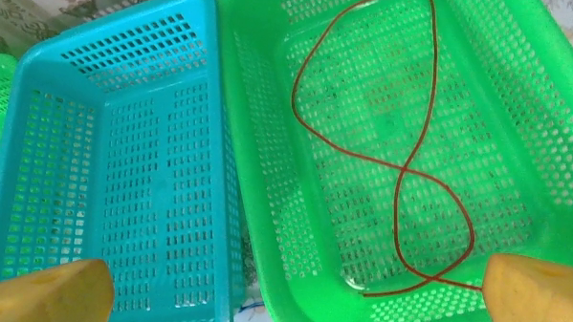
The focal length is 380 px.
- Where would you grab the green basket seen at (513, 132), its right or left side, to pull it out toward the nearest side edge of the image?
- right
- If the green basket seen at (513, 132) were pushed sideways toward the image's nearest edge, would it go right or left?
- right
